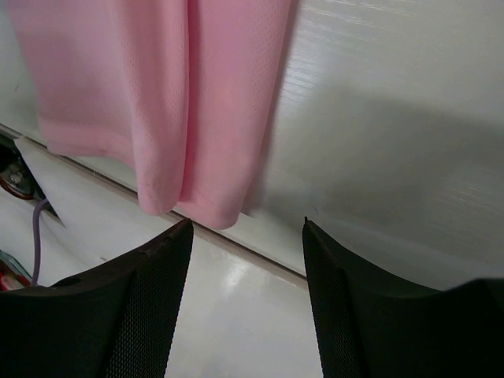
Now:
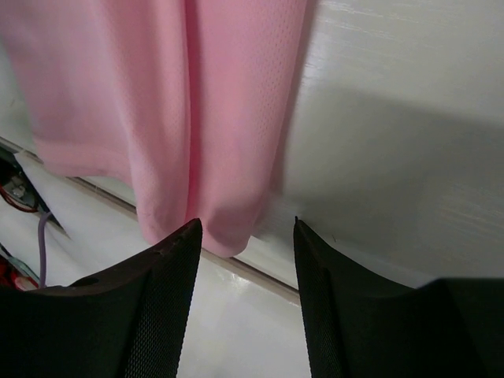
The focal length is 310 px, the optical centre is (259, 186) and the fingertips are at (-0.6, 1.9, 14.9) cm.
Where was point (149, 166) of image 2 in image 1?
[149, 139]
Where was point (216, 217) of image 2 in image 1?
[208, 192]
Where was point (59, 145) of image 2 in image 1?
[62, 125]
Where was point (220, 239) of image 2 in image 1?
[213, 213]
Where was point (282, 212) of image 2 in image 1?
[270, 186]
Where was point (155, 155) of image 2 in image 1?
[155, 129]
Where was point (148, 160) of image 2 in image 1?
[149, 133]
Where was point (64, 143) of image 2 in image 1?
[68, 123]
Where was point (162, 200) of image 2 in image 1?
[161, 172]
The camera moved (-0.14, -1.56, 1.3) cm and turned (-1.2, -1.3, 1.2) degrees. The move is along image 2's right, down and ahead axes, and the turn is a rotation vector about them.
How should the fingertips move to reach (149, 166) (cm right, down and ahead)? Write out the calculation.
Same point in image 1: (149, 139)
Lens distortion: small
With the camera's turn undone = (149, 139) rotated by (1.2, 1.3, -1.2) degrees = (155, 135)
Parallax in y = 135 - 166 = -31 px
Pixels from centre = 135 - 186 = -51 px
Depth = (focal length · move down - pixels from centre · move ahead) / parallax = (310 · (-1.56) - (-51) · 1.3) / (-31) = (-483.6 - (-66.3)) / (-31) = -417.3 / (-31) = 13.5 cm
Right of the camera = (x - centre x) · depth / focal length = (149 - 259) · 13.5 / 310 = -4.8 cm
Down from the camera = (y - centre y) · depth / focal length = (166 - 186) · 13.5 / 310 = -0.9 cm
From the fingertips = (right, down, depth) - fingertips = (-4.8, -0.9, 13.5) - (-0.6, 1.9, 14.9) = (-4.2, -2.8, -1.4) cm
Between the fingers? no
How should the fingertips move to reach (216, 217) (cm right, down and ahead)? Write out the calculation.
Same point in image 1: (208, 192)
Lens distortion: small
With the camera's turn undone = (208, 192) rotated by (1.2, 1.3, -1.2) degrees = (215, 186)
Parallax in y = 186 - 217 = -31 px
Pixels from centre = 186 - 186 = 0 px
Depth = (focal length · move down - pixels from centre · move ahead) / parallax = (310 · (-1.56) - 0 · 1.3) / (-31) = (-483.6 - 0) / (-31) = -483.6 / (-31) = 15.6 cm
Right of the camera = (x - centre x) · depth / focal length = (216 - 259) · 15.6 / 310 = -2.2 cm
Down from the camera = (y - centre y) · depth / focal length = (217 - 186) · 15.6 / 310 = 1.6 cm
From the fingertips = (right, down, depth) - fingertips = (-2.2, 1.6, 15.6) - (-0.6, 1.9, 14.9) = (-1.6, -0.3, 0.7) cm
Between the fingers? maybe
